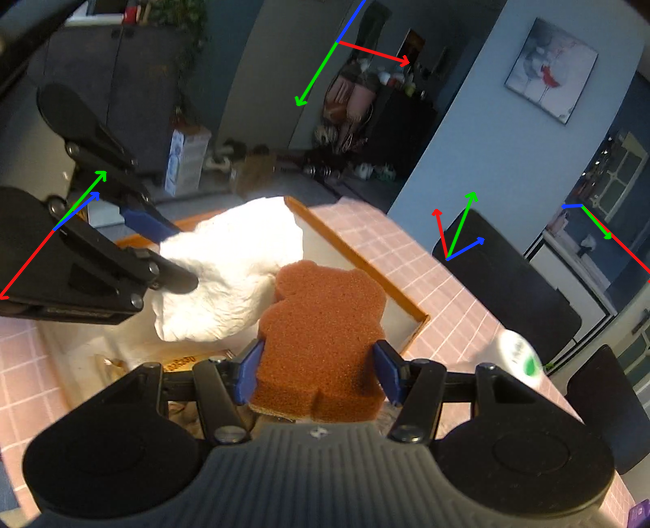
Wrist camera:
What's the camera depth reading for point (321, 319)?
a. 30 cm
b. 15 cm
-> b. 15 cm
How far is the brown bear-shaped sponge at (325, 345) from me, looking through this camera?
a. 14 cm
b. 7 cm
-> a. 14 cm
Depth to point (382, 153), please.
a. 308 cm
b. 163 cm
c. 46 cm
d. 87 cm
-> a. 308 cm
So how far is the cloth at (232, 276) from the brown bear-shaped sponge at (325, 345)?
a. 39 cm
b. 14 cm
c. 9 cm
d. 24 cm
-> c. 9 cm
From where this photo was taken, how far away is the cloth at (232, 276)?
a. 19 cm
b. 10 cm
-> a. 19 cm
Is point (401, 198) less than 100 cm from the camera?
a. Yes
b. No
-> b. No
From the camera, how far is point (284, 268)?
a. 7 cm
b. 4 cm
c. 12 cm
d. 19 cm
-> d. 19 cm
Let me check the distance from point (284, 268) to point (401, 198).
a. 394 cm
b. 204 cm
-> b. 204 cm
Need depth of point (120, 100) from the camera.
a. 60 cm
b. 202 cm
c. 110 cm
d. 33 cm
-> c. 110 cm
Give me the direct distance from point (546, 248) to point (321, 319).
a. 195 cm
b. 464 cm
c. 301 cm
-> a. 195 cm
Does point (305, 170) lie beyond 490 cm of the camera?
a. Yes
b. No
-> b. No
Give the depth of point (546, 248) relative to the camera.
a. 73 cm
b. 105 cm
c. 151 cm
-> c. 151 cm
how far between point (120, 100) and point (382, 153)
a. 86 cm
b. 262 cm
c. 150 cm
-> b. 262 cm
